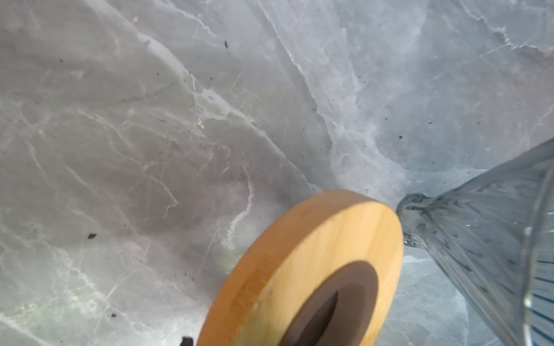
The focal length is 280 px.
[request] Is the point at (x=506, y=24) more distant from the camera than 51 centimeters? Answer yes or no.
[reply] No.
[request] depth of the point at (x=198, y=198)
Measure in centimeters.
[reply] I'd estimate 13.3 centimeters.
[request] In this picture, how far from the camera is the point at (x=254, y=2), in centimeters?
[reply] Close to 14.2 centimeters.
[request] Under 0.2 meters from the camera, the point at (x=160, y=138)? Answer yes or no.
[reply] Yes.
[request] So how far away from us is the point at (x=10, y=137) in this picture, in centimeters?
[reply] 10.0 centimeters.
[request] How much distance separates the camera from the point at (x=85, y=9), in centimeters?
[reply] 11.1 centimeters.
